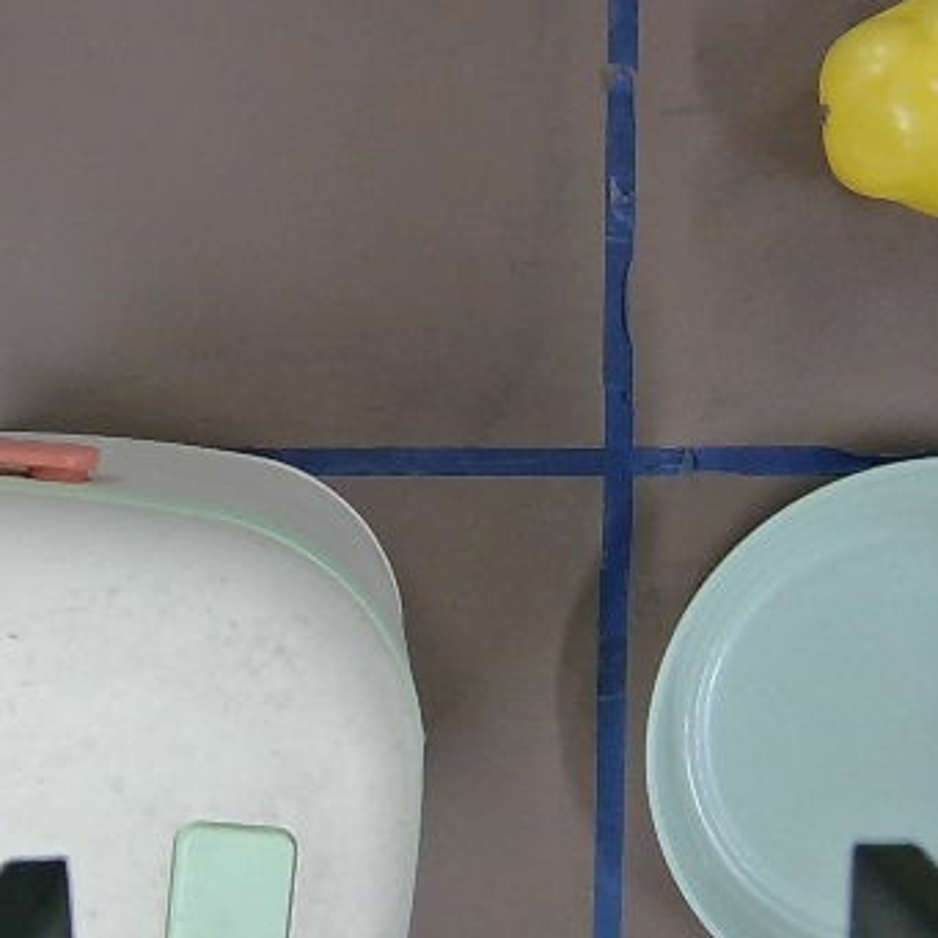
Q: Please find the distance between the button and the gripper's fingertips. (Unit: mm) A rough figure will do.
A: 123 millimetres.
